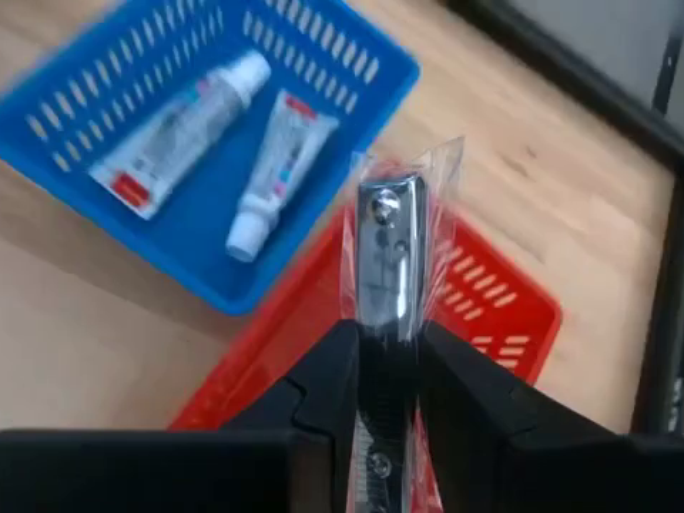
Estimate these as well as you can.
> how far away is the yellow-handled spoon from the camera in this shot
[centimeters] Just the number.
not in frame
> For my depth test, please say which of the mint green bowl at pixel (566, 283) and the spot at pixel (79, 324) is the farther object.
no mint green bowl in this image
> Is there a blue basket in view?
yep
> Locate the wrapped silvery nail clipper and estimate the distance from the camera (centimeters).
(388, 257), 9.5 cm
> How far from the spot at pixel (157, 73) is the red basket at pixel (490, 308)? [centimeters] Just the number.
20.0
